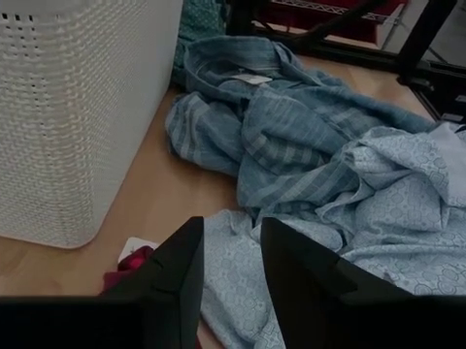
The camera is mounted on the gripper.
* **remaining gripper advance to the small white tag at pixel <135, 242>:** 14 cm
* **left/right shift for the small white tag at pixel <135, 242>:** left by 7 cm
